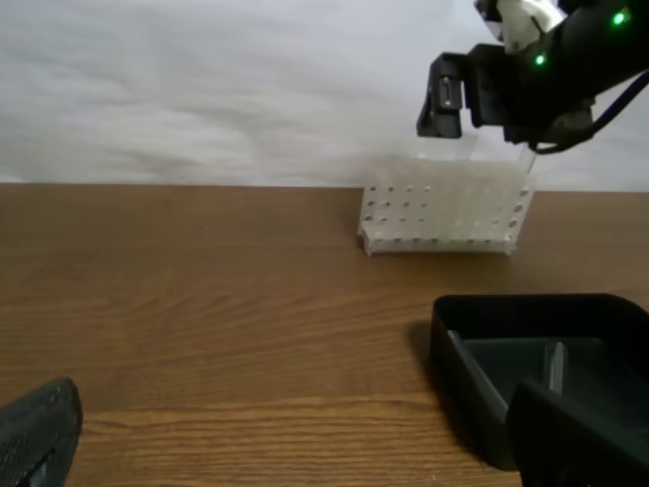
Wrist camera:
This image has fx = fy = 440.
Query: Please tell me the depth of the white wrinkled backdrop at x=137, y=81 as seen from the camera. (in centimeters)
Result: 53.4 cm.
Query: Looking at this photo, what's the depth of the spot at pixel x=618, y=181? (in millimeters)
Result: 746 mm.
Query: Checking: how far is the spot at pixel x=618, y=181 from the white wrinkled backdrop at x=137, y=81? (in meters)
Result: 0.752 m.
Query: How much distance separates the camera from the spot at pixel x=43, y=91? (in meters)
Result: 0.521 m.
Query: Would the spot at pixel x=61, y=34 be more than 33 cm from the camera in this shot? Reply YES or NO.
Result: YES.
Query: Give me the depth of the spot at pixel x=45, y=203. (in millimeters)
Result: 521 mm.
